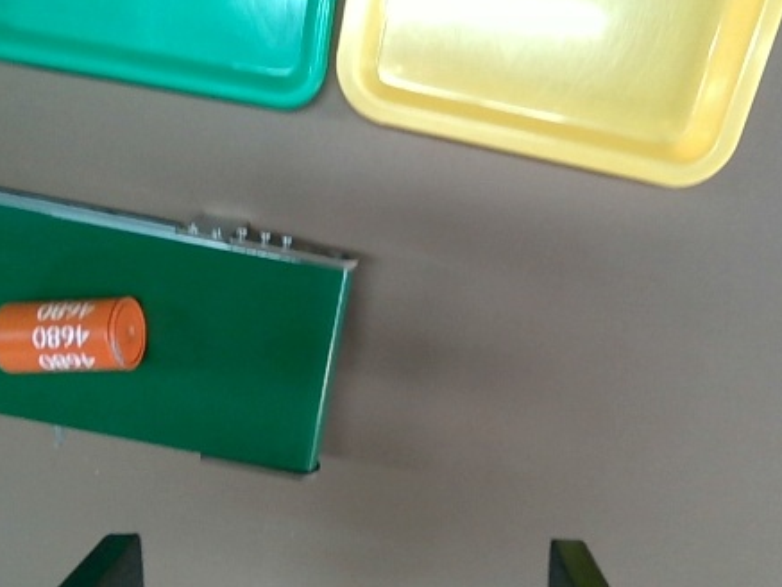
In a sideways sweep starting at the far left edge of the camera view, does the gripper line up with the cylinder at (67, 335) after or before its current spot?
before
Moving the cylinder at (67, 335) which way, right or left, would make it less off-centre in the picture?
right
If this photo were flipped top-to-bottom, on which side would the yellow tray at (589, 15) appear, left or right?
right
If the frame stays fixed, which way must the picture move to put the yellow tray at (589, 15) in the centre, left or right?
left
